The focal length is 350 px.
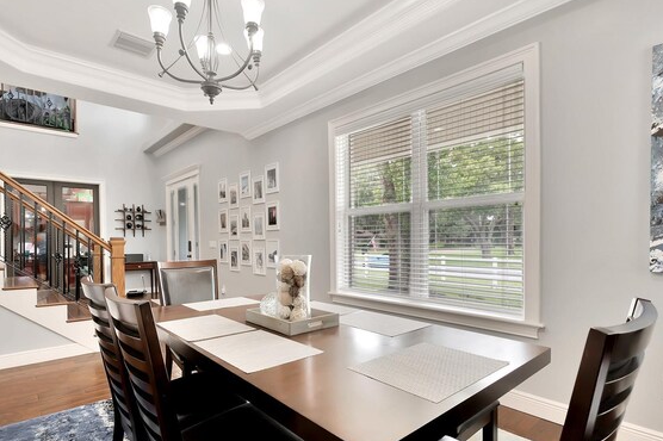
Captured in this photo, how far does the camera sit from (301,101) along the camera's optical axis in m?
3.66

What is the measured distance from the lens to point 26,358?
10.7 feet

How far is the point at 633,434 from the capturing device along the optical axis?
1.87m

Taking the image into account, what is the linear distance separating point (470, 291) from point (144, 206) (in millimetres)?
6728

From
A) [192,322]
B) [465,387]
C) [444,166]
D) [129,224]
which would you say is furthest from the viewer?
[129,224]

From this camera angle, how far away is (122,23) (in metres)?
2.61

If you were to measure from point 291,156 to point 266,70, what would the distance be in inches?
37.7

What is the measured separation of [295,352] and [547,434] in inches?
68.9

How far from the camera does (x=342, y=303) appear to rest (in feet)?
11.1

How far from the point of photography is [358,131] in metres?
3.33

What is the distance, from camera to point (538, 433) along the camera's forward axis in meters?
2.05

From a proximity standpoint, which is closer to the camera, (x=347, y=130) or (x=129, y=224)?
(x=347, y=130)

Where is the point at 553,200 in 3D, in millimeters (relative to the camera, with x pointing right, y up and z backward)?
(1320, 114, -2143)

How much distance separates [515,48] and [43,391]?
4.19 m

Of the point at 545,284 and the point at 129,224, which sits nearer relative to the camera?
the point at 545,284

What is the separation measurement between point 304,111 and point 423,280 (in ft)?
7.06

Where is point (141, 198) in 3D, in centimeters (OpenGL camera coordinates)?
(-388, 44, -714)

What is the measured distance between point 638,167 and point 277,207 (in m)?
3.26

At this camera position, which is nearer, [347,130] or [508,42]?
[508,42]

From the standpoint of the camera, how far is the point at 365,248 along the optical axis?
3.31m

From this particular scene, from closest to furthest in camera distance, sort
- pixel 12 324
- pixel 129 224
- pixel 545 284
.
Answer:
1. pixel 545 284
2. pixel 12 324
3. pixel 129 224

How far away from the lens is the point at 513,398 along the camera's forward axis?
2316 mm

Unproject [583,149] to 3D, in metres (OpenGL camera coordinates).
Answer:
(1.41, 0.40, -2.04)
